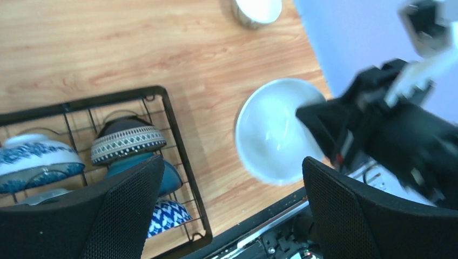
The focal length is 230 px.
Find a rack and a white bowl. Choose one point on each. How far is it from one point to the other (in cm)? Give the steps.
Rack: at (83, 113), depth ≈ 39.5 cm
White bowl: at (275, 142), depth ≈ 27.3 cm
Gap across the image ≈ 30.9 cm
Depth gap = 39.5 - 27.3 = 12.2 cm
Total distance = √(gap across the image² + depth gap²) = √(30.9² + 12.2²) = 33.2 cm
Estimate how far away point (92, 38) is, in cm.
43.9
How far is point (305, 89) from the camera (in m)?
0.25
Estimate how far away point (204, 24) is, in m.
0.53
